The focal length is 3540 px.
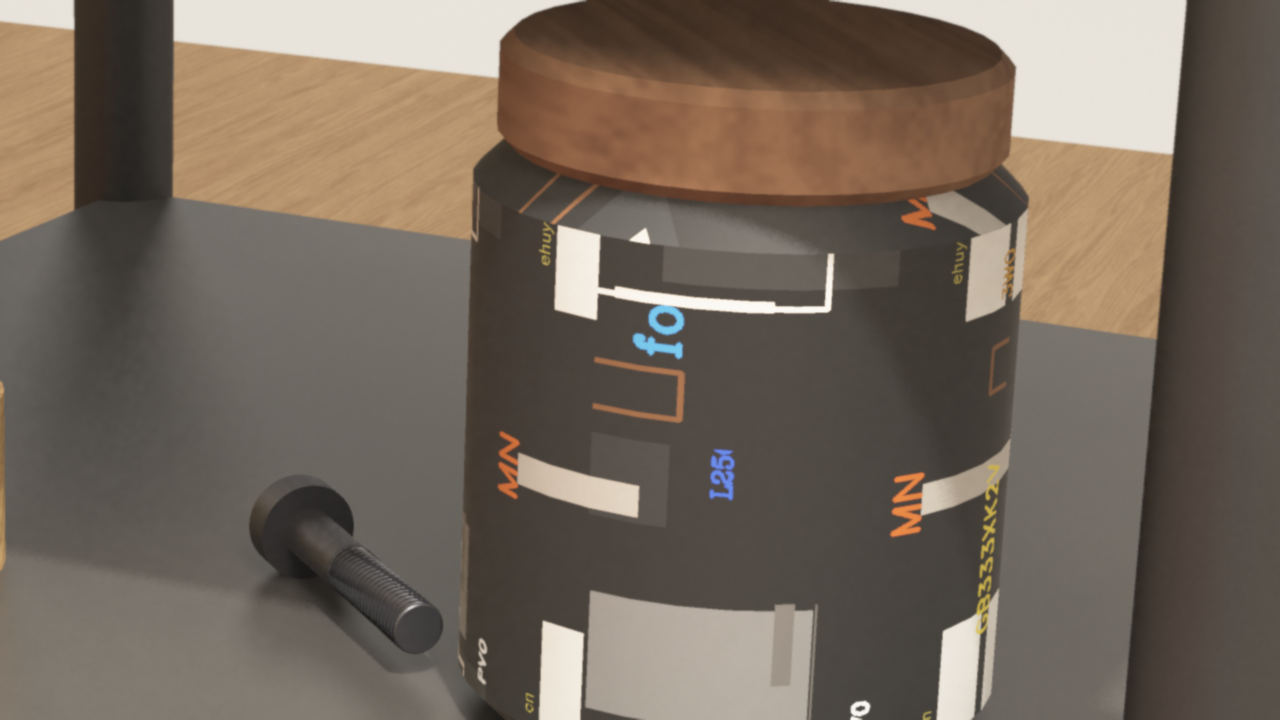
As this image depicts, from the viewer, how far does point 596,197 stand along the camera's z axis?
1.507 ft

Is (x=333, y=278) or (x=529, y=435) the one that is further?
(x=333, y=278)

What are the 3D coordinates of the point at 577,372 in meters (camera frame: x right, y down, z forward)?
(-0.008, 0.002, 0.462)

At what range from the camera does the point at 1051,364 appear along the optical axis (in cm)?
68.1

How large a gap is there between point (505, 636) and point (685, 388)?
0.160 feet

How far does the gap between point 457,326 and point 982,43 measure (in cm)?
22.3

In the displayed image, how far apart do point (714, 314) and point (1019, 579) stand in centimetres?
12.8

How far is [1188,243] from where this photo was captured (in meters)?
0.39

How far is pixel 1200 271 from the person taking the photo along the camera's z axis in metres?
0.39

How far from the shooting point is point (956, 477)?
18.58 inches

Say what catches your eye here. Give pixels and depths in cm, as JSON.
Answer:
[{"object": "jar", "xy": [740, 365], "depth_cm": 45.4}]

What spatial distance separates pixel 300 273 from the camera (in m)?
0.72

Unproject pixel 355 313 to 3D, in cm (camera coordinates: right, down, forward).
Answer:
(-5.6, -0.9, 69.4)

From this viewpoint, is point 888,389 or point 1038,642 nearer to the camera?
point 888,389

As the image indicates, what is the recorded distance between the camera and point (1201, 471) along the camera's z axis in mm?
393

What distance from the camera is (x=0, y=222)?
179.21 inches

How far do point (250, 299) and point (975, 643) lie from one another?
25.2 cm
